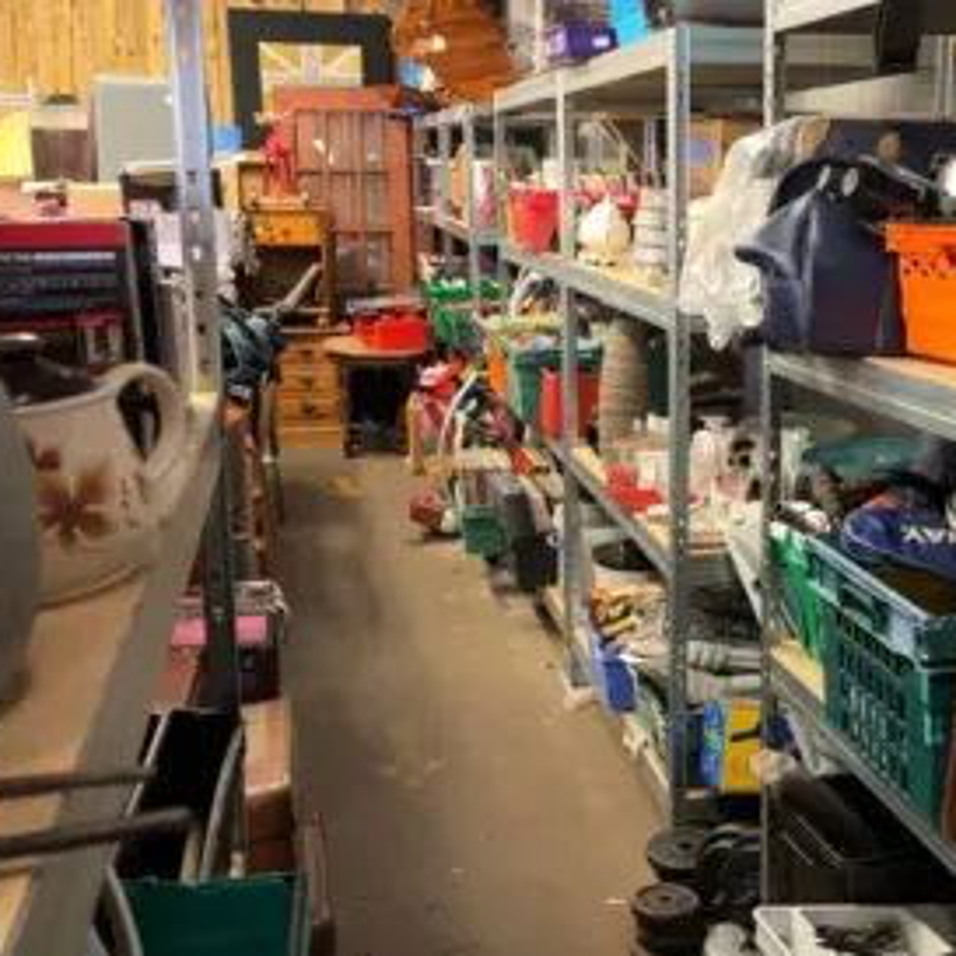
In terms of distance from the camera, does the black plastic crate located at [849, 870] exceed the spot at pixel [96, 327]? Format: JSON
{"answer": true}

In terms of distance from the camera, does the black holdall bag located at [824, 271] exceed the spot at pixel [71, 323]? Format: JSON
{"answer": true}

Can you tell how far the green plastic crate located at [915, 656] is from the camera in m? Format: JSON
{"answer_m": 2.90}

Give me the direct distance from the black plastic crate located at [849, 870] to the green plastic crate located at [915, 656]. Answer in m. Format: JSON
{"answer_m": 0.63}

